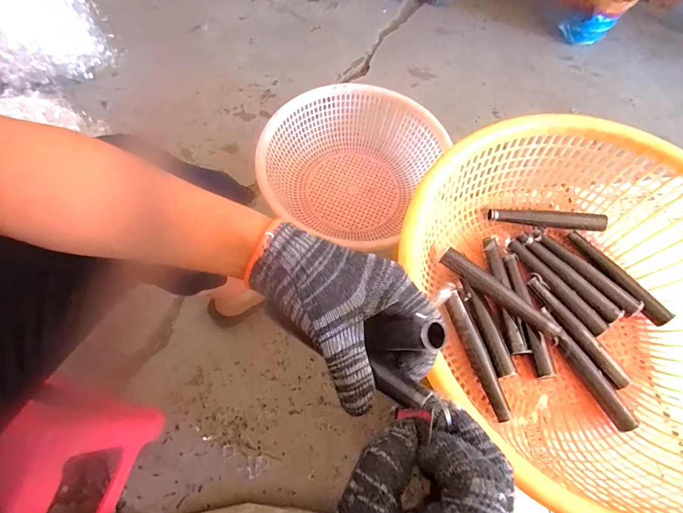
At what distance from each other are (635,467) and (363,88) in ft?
2.612

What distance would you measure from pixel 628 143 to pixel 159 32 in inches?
45.70

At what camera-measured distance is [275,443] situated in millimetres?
644

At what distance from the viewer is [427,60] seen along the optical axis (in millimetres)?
1039

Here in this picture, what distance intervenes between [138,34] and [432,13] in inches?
34.10

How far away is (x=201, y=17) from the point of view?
1.061m

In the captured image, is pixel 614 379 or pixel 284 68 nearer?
pixel 614 379

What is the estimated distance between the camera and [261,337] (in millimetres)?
715

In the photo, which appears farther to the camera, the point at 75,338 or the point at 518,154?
the point at 518,154

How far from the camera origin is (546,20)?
43.20 inches

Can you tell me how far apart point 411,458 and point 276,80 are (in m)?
1.011

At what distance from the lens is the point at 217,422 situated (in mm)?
653

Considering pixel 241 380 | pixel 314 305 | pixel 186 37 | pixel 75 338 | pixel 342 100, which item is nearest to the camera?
pixel 314 305

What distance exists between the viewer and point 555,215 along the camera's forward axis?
0.484 metres

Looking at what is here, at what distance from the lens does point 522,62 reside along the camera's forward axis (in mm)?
1060

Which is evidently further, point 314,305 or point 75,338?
point 75,338

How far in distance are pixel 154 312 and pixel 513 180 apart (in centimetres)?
67.7

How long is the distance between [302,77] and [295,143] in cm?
28.8

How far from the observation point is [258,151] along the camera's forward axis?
751 mm

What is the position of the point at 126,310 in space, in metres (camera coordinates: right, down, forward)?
(-0.420, 0.105, 0.715)

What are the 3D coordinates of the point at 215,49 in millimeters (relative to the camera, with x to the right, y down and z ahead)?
(-352, -578, 1025)

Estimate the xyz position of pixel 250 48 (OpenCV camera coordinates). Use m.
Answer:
(-0.260, -0.593, 1.044)

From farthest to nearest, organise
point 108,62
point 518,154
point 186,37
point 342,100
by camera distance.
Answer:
1. point 186,37
2. point 108,62
3. point 342,100
4. point 518,154
